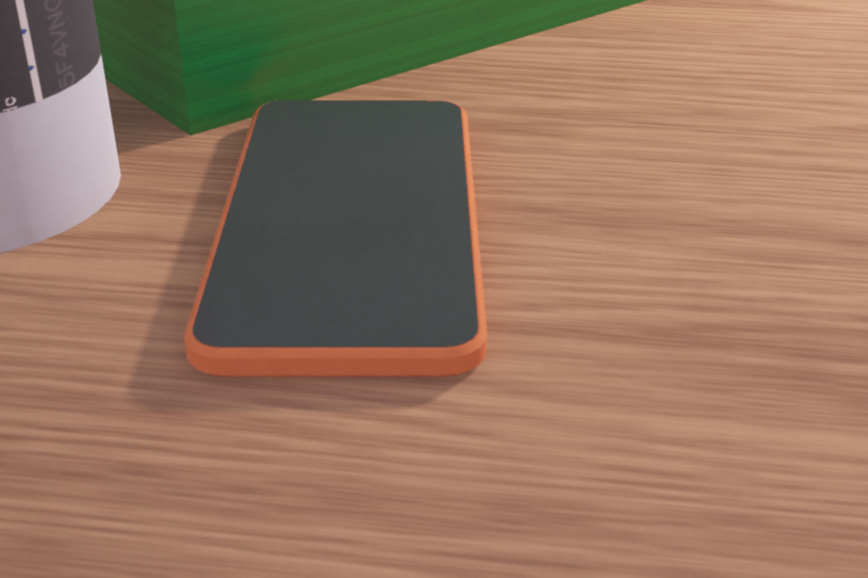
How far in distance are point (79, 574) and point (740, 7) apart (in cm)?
39.2

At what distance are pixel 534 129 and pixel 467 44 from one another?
7.5cm

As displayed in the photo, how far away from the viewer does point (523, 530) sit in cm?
21.7

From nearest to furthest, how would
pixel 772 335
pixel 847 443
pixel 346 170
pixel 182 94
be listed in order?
1. pixel 847 443
2. pixel 772 335
3. pixel 346 170
4. pixel 182 94

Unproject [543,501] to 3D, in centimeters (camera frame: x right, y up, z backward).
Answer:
(2.2, -4.3, -22.4)

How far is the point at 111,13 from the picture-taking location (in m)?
0.387

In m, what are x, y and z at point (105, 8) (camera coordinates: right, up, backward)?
(-0.117, 0.100, -0.390)

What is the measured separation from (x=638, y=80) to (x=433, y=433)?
0.221m

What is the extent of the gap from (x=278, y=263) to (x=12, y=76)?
8.4 centimetres

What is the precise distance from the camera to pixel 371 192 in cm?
31.9

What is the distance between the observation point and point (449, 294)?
274mm

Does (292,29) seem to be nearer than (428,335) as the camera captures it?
No

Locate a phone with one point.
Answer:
(345, 247)

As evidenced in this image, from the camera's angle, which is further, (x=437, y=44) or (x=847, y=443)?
(x=437, y=44)

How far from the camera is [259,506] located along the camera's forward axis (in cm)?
22.2

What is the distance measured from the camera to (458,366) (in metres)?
0.256

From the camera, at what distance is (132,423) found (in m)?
0.244

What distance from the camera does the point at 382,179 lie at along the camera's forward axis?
1.072 feet
